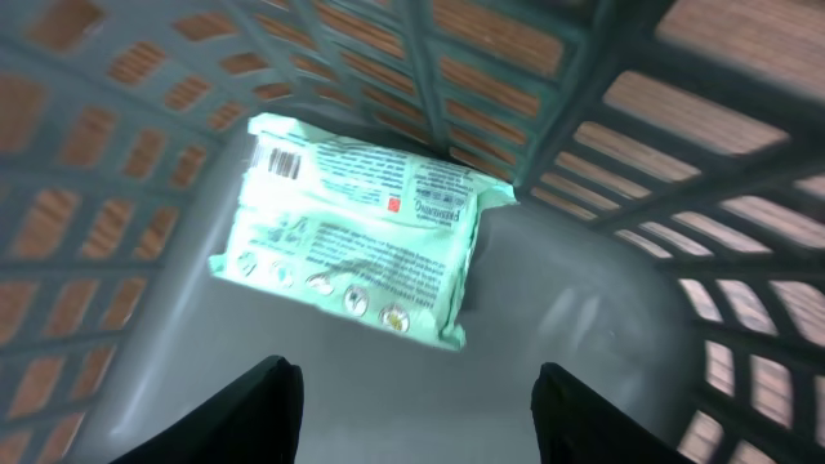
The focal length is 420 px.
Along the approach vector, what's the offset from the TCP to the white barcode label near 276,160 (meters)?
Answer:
0.117 meters more.
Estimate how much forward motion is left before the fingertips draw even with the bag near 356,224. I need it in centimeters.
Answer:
Roughly 9.4 centimeters.
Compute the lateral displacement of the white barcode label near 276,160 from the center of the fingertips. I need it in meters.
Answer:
That's 0.063 meters left.
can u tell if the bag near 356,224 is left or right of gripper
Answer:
Should be left.
